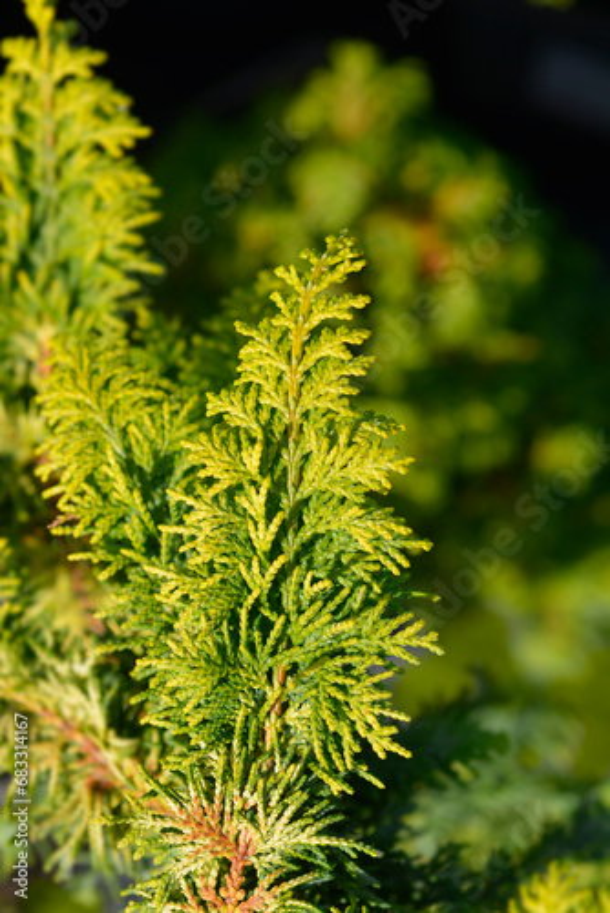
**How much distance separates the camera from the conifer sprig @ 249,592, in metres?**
Maybe 0.255 metres.

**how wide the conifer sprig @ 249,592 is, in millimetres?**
It measures about 56 millimetres.

